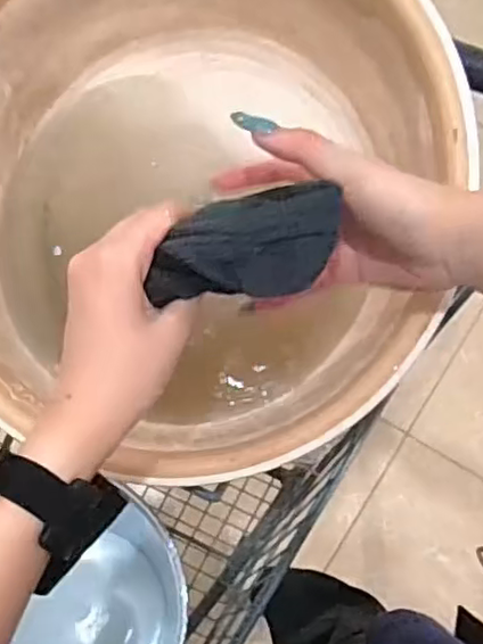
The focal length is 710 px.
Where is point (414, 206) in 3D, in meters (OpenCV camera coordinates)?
(0.079, -0.053, 0.349)

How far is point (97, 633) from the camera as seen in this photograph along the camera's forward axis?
75.2 cm

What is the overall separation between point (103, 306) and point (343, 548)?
1086 mm

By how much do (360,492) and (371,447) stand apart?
0.085 m

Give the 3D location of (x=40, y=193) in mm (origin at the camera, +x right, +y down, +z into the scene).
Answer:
(-158, -100, 556)

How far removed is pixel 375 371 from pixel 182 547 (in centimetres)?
53.1

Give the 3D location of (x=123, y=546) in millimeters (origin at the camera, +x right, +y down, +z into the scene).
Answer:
(-135, 258, 782)

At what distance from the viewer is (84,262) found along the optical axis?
1.117 ft

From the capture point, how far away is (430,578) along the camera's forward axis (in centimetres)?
130.0

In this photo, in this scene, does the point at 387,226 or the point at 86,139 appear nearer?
the point at 387,226

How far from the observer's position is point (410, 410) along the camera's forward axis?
1331 mm

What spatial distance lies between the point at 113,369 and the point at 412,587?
3.707 ft

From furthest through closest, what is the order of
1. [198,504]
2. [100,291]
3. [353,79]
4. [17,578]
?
[198,504] → [353,79] → [100,291] → [17,578]

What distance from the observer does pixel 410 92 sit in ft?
1.480

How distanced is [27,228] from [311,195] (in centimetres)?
29.0

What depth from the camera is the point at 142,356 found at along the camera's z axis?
339 mm

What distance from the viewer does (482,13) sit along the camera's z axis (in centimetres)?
152.7

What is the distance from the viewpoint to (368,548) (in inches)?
51.19

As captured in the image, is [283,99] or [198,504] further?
[198,504]

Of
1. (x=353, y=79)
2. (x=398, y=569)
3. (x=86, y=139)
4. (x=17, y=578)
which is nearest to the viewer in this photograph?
(x=17, y=578)

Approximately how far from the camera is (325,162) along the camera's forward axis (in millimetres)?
356

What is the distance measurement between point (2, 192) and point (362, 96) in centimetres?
26.9

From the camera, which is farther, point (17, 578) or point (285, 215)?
point (285, 215)
